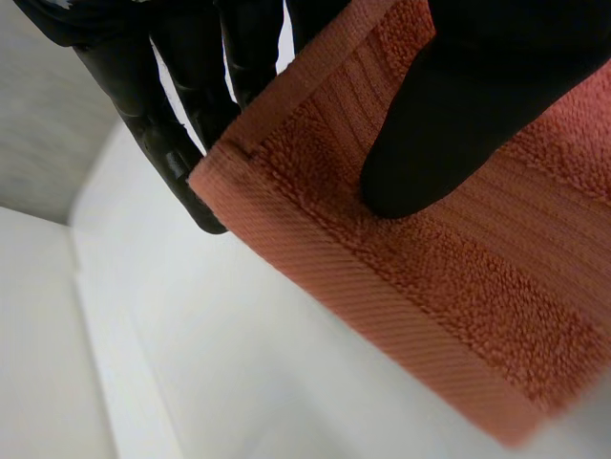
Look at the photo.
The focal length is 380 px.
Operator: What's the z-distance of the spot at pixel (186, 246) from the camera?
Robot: Close to 366 millimeters.
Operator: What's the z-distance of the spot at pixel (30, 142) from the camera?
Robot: Close to 554 millimeters.
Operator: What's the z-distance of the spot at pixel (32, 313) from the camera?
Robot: Close to 453 millimeters.
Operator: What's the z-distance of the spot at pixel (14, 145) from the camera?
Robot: Close to 546 millimeters.
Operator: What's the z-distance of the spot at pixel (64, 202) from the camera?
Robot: Close to 625 millimeters.
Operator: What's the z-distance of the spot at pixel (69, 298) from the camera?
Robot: Close to 500 millimeters.
